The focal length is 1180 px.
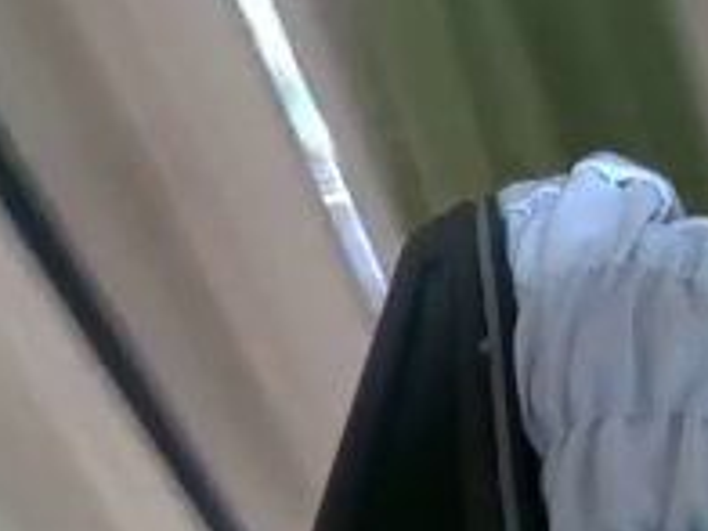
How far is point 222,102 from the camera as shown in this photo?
0.780 m

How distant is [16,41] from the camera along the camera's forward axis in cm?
71.9

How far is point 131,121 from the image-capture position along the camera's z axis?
763mm

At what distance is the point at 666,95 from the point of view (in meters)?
0.819

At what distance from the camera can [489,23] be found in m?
0.769

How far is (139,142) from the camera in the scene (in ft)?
2.534

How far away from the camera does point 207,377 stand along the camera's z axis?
0.904m

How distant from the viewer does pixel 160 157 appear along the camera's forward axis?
30.89 inches
